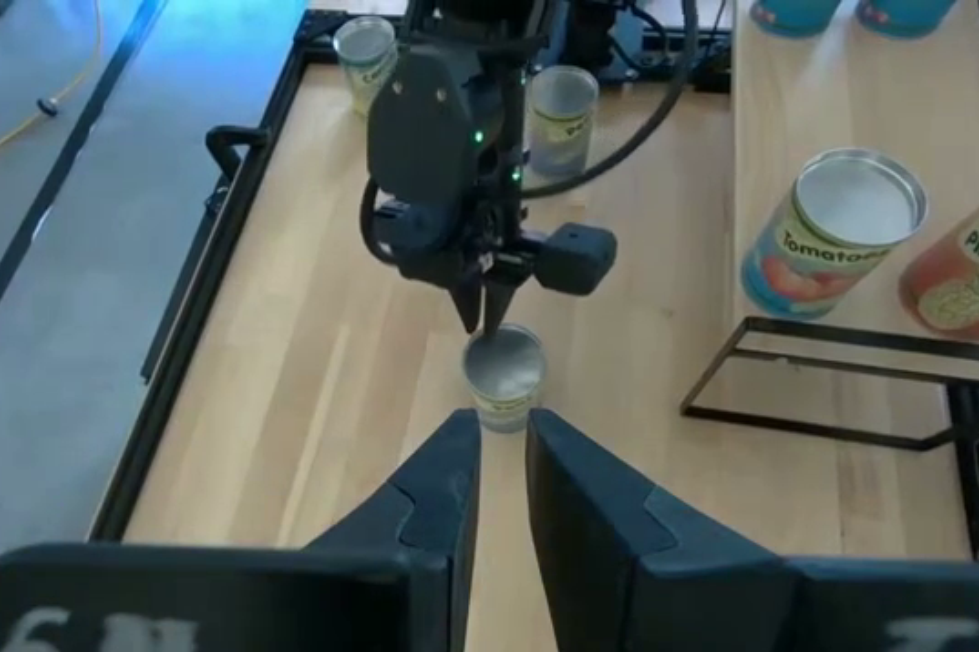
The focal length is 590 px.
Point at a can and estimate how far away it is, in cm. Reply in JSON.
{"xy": [850, 210], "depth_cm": 33.5}
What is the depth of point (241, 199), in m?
0.686
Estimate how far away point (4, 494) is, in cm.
143.5
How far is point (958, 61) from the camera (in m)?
0.487
